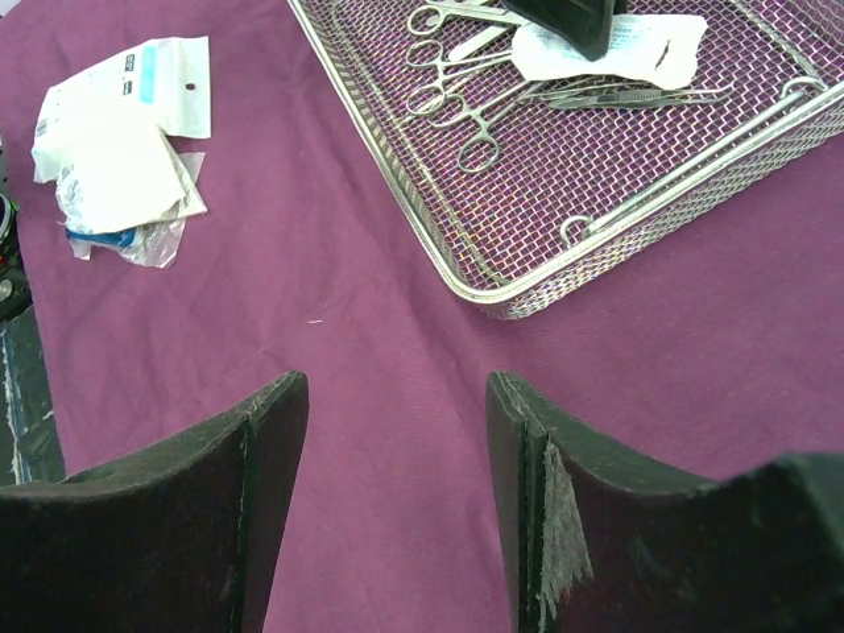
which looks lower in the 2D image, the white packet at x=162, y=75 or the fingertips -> The fingertips
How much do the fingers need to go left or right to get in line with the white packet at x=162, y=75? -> Left: 204 mm
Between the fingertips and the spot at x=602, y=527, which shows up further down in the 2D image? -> The spot at x=602, y=527
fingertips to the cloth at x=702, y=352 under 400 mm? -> Yes
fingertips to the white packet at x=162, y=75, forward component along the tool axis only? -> Approximately 354 mm
